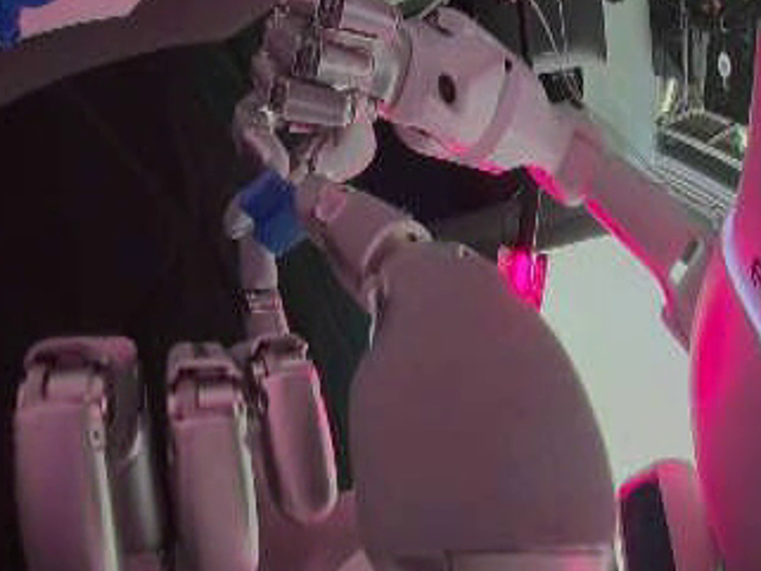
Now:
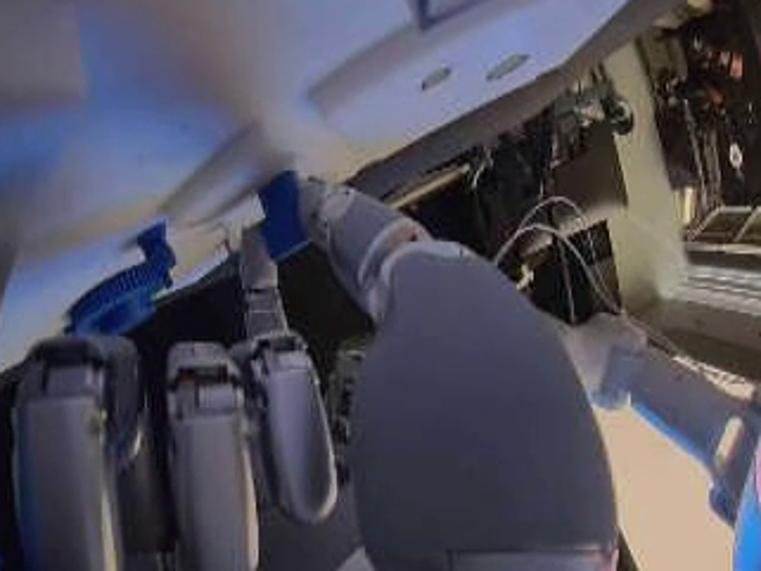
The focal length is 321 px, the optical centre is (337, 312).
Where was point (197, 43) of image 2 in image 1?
out of view
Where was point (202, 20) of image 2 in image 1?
out of view
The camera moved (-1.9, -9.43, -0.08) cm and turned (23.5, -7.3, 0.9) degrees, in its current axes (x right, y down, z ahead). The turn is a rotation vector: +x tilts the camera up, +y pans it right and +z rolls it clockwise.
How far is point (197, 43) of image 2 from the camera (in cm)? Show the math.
In image 1: out of view, so can't triangulate
Depth by eye ≈ 4.9 cm
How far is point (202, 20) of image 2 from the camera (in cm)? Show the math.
In image 1: out of view, so can't triangulate
Depth by eye ≈ 4.5 cm
